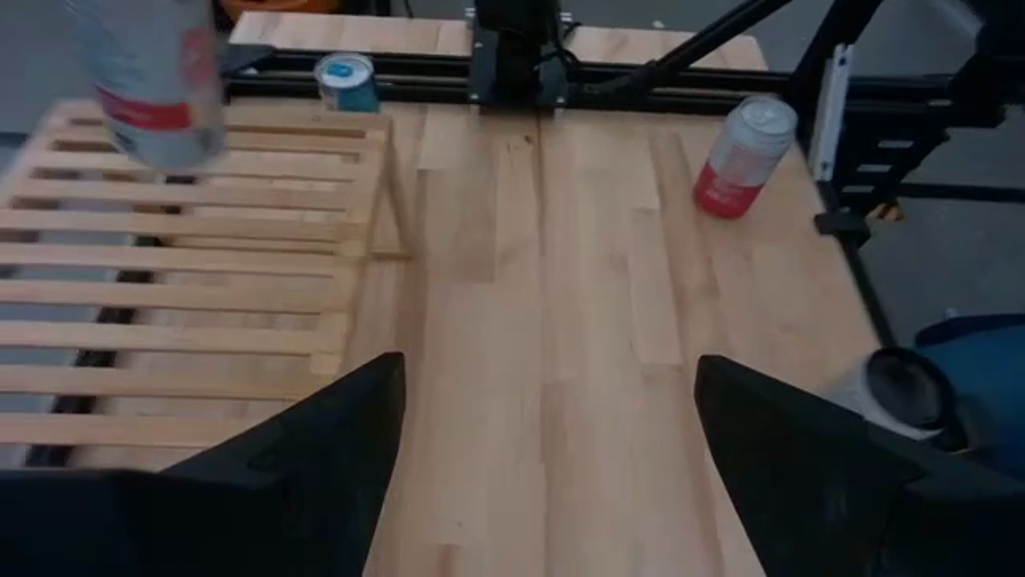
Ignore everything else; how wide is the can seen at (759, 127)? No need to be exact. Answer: 64 millimeters.
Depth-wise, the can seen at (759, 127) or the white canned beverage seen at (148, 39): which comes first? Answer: The white canned beverage.
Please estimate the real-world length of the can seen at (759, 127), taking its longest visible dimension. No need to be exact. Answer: 125 millimeters.
